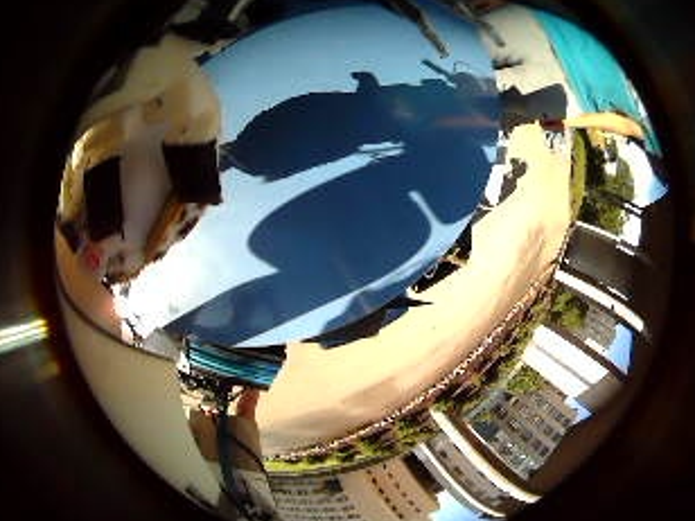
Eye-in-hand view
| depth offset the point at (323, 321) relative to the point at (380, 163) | 3.4 inches |
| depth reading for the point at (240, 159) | 6.0 inches |
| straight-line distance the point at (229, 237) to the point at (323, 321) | 7.7 inches |
